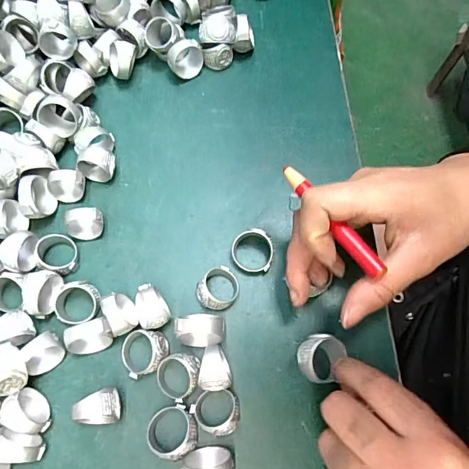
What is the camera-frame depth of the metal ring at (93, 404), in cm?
22.1
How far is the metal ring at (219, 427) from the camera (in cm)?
22.2
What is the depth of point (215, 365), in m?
0.220
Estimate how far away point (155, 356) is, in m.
0.226
